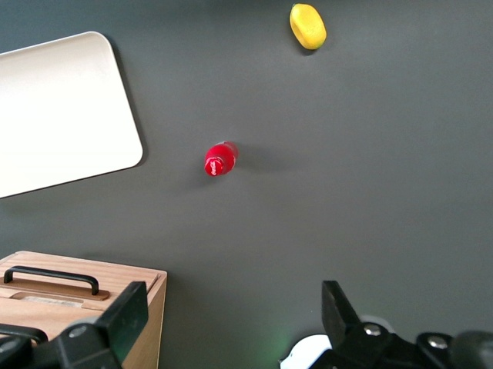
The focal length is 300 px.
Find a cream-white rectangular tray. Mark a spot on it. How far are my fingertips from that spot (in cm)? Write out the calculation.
Where the fingertips would meet: at (231, 286), depth ≈ 15.5 cm
Cream-white rectangular tray: at (69, 130), depth ≈ 59.1 cm
Ahead = object depth - fingertip depth = 59.1 - 15.5 = 43.6 cm
Right of the fingertips ≈ -35.2 cm
Down from the fingertips ≈ -16.3 cm
Total distance = √(ahead² + right² + down²) = √(43.6² + (-35.2)² + (-16.3)²) = 58.4 cm
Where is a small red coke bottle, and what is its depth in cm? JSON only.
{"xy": [221, 157], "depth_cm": 45.4}
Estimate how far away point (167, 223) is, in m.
0.64
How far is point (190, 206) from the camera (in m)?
0.63
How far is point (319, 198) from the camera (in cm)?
63.4
